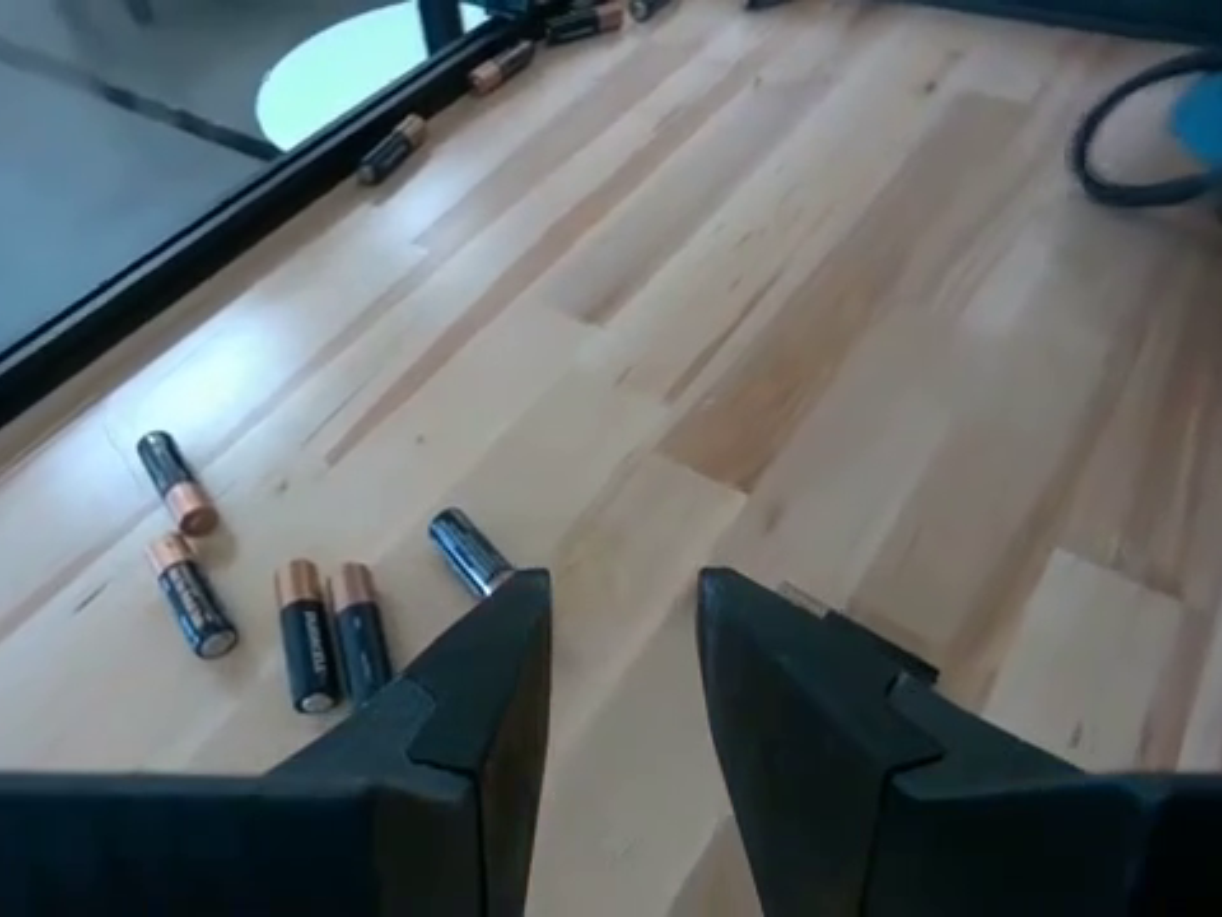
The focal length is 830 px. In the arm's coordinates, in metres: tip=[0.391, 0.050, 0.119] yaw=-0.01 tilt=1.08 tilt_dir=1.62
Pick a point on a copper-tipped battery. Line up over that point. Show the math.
Copper-tipped battery: at (184, 584)
Going straight down, the gripper lands at: (659, 884)
Error right in the image ≈ -0.144 m
Error up in the image ≈ 0.089 m
Image right, in the arm's axes = (cos(yaw), sin(yaw)) = (cos(-0.01), sin(-0.01)) = (1.000, -0.010)
Image up, in the arm's axes = (-sin(yaw), cos(yaw)) = (0.010, 1.000)
Move = error right × image right + error up × image up = -0.144 × (1.000, -0.010) + 0.089 × (0.010, 1.000) = (-0.143, 0.090) m
Goal = tip + move = (0.391, 0.050) + (-0.143, 0.090) = (0.248, 0.140) m
Length of the move = √((-0.143)² + 0.090²) = 0.169 m
Already lined up (within 0.02 m)? 0.169 ≥ 0.02, so no
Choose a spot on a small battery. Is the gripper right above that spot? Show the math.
Small battery: at (304, 615)
Going straight down, the gripper lands at: (659, 884)
Error right in the image ≈ -0.101 m
Error up in the image ≈ 0.074 m
Image right, in the arm's axes = (cos(yaw), sin(yaw)) = (cos(-0.01), sin(-0.01)) = (1.000, -0.010)
Image up, in the arm's axes = (-sin(yaw), cos(yaw)) = (0.010, 1.000)
Move = error right × image right + error up × image up = -0.101 × (1.000, -0.010) + 0.074 × (0.010, 1.000) = (-0.100, 0.075) m
Goal = tip + move = (0.391, 0.050) + (-0.100, 0.075) = (0.291, 0.125) m
Length of the move = √((-0.100)² + 0.075²) = 0.125 m
Lined up (within 0.02 m)? 0.125 ≥ 0.02, so no
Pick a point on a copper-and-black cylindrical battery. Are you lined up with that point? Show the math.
Copper-and-black cylindrical battery: at (174, 480)
Going straight down, the gripper lands at: (659, 884)
Error right in the image ≈ -0.162 m
Error up in the image ≈ 0.132 m
Image right, in the arm's axes = (cos(yaw), sin(yaw)) = (cos(-0.01), sin(-0.01)) = (1.000, -0.010)
Image up, in the arm's axes = (-sin(yaw), cos(yaw)) = (0.010, 1.000)
Move = error right × image right + error up × image up = -0.162 × (1.000, -0.010) + 0.132 × (0.010, 1.000) = (-0.161, 0.134) m
Goal = tip + move = (0.391, 0.050) + (-0.161, 0.134) = (0.230, 0.184) m
Length of the move = √((-0.161)² + 0.134²) = 0.209 m
Lined up (within 0.02 m)? 0.209 ≥ 0.02, so no
